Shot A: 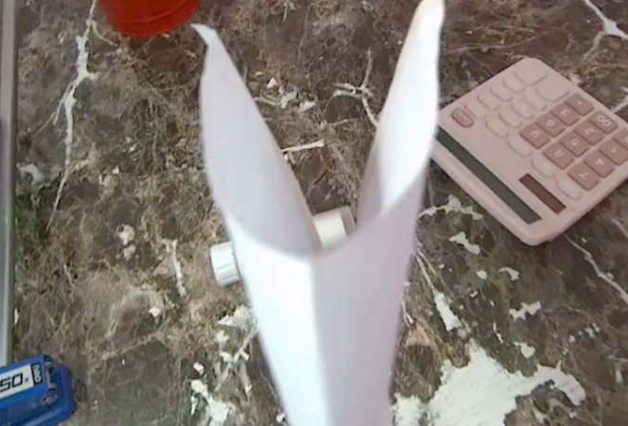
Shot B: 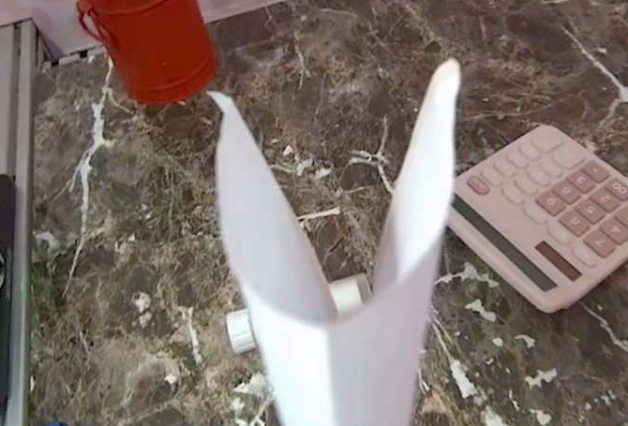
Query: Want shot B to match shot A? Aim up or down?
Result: down
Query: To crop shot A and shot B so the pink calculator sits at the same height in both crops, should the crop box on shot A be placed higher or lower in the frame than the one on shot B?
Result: higher
